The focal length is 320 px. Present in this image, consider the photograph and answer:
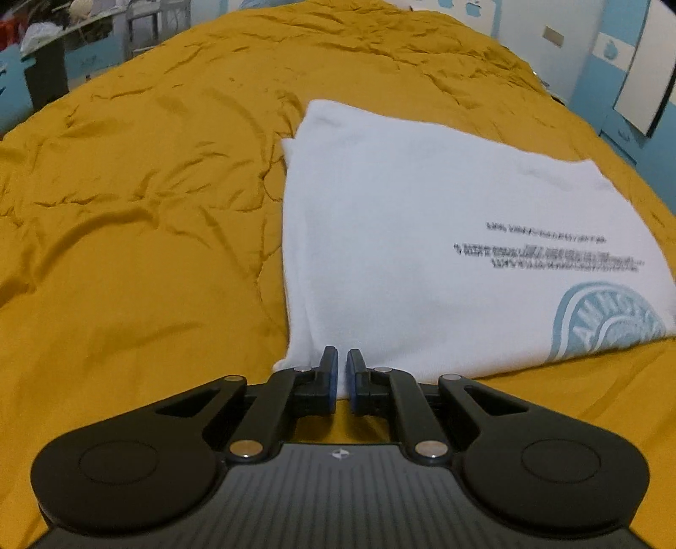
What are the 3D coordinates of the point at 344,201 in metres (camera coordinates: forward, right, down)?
(0.212, 0.002, -0.055)

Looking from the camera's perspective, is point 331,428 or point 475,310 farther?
point 475,310

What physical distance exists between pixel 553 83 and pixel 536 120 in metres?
1.705

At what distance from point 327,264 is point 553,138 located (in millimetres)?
589

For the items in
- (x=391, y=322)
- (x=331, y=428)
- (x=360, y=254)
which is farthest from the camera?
(x=360, y=254)

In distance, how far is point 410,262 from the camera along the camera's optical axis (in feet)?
0.592

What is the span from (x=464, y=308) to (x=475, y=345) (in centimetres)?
2.2

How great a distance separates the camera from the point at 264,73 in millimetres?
452

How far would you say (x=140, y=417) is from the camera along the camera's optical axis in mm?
62

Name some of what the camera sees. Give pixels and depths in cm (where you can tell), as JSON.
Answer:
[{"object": "white board", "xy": [642, 68]}, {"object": "yellow bedspread", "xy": [140, 236], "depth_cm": 18.1}, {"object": "white T-shirt", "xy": [414, 236], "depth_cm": 19.5}]

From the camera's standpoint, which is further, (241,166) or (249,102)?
(249,102)

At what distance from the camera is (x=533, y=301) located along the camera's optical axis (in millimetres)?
174

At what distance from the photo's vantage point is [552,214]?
25.3 cm

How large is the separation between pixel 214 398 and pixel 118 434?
3.1cm

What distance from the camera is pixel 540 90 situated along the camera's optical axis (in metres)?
1.019

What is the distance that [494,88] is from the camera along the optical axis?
657 mm

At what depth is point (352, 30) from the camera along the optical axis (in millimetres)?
923

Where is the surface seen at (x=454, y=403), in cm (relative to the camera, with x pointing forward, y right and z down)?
(8.1, 3.3, 3.5)
